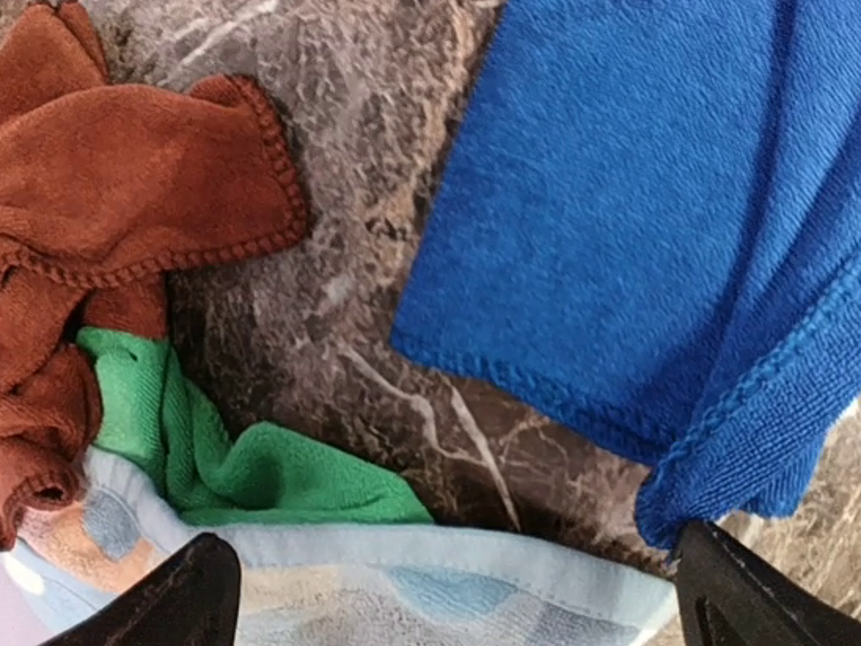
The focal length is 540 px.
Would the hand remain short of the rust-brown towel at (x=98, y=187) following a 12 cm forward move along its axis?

No.

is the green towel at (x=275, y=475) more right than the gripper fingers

No.

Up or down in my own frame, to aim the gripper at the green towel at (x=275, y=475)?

down

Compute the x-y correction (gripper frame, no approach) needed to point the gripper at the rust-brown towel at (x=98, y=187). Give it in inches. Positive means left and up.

4.3, 2.2

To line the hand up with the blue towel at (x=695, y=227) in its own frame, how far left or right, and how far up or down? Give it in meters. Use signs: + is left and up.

-0.048, 0.056

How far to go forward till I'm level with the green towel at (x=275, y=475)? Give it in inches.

1.9

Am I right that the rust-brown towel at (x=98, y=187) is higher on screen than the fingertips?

Yes.

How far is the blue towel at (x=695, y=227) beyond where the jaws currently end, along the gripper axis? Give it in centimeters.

3.5

